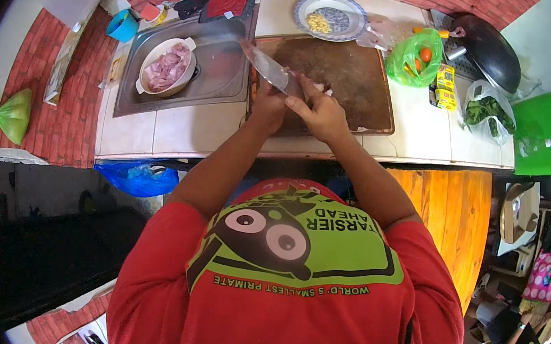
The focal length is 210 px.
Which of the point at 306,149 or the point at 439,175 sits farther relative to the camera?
the point at 439,175

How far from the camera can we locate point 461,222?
585mm

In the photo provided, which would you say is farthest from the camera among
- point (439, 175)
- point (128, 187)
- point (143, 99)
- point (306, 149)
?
point (128, 187)

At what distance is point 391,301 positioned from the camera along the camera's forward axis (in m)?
0.146

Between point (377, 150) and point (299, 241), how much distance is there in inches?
15.57

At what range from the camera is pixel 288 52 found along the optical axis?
0.529 meters

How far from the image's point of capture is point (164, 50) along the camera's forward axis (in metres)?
0.717

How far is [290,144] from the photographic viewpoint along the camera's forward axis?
539 mm

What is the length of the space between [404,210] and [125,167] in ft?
3.298

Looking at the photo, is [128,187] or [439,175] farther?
[128,187]

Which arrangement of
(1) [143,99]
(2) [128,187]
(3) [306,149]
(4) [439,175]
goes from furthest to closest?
(2) [128,187] > (1) [143,99] > (4) [439,175] > (3) [306,149]

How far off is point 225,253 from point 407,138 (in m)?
0.540

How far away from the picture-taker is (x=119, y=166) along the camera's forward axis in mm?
756

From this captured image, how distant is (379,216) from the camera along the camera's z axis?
31.8cm

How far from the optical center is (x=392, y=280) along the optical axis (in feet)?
0.553

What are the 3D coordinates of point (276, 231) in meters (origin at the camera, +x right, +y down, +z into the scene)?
(0.001, 0.065, 0.226)

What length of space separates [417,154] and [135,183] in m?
1.123

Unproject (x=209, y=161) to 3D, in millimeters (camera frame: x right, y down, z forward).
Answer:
(-107, -17, 336)

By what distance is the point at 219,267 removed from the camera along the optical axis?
0.171 meters

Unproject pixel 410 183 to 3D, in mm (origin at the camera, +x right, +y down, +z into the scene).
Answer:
(460, 39, 621)

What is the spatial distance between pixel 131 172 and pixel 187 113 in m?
0.527

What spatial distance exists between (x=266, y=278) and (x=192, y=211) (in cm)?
15.9

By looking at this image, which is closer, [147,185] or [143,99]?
[143,99]
